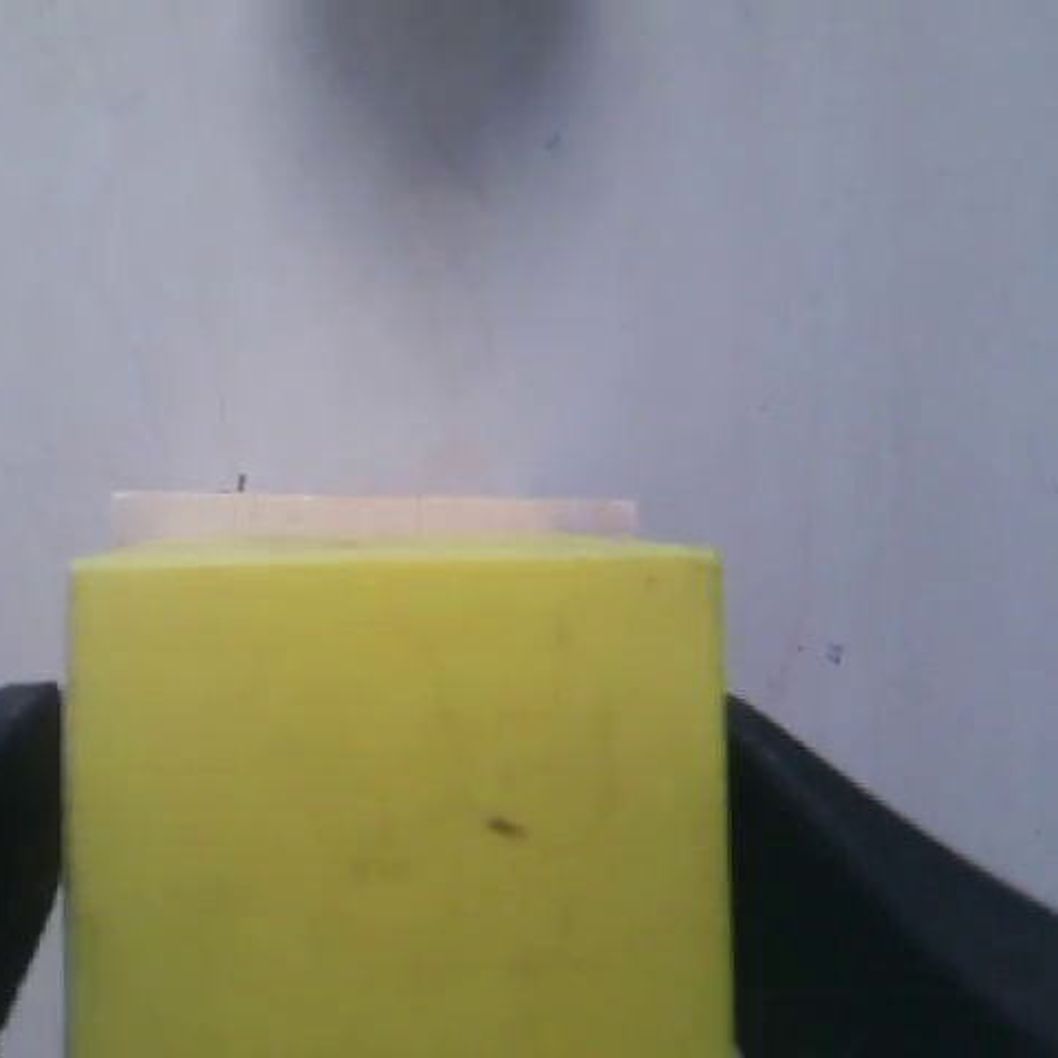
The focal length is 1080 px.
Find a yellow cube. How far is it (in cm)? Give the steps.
Pixel: (397, 792)
Opposite edges: (69, 802), (724, 797)
Size in the image = √((724 − 69)² + (802 − 797)²) = 655 px
Physical size ≈ 6.0 cm
Distance = focal length × physical size ÷ size in the image = 1080 × 6.0 ÷ 655 = 9.9 cm
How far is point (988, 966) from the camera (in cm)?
7.0
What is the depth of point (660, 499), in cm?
24.2
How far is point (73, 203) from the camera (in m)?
0.234
